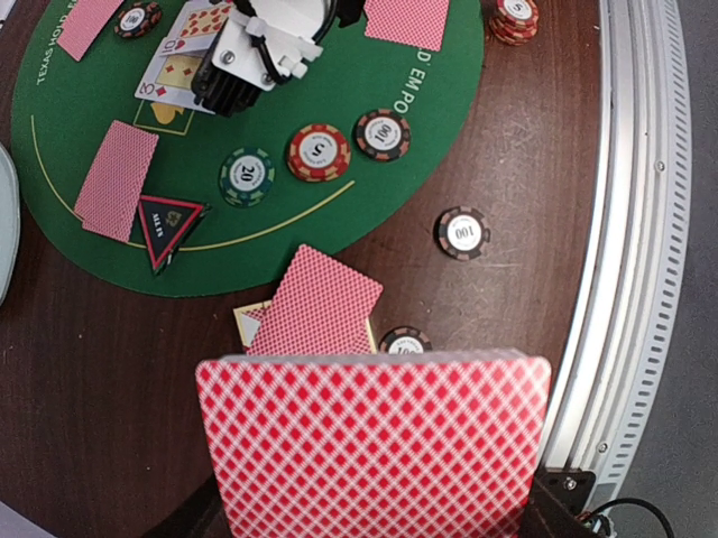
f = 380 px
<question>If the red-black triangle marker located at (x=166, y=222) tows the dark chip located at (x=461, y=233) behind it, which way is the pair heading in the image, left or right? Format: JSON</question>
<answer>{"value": "left"}</answer>
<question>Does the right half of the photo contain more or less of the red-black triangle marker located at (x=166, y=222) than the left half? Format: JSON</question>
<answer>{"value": "less"}</answer>
